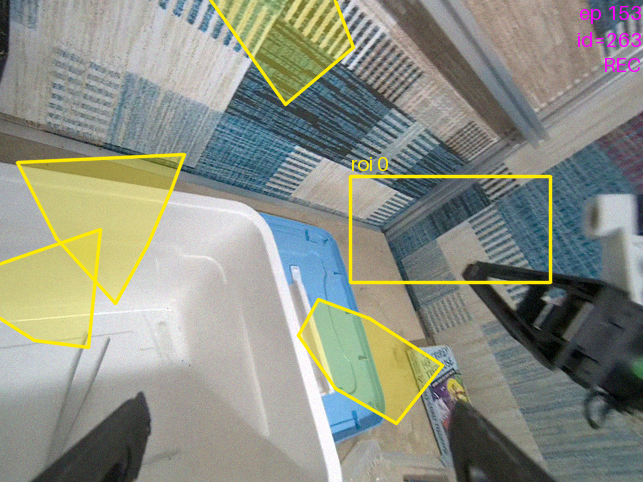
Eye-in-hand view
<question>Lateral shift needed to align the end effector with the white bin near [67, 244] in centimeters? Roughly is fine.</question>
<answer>left 17</answer>
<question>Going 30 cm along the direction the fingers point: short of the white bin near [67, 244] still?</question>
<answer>no</answer>
